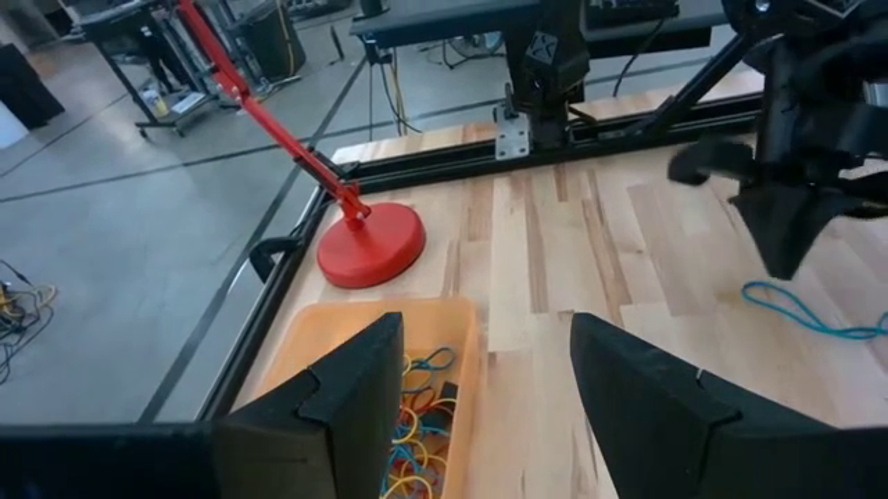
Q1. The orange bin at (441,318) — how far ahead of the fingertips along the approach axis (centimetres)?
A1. Around 30.0 centimetres

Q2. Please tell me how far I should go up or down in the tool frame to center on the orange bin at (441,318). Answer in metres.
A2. Down: 0.156 metres

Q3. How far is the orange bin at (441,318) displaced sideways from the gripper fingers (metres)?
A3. Left: 0.017 metres

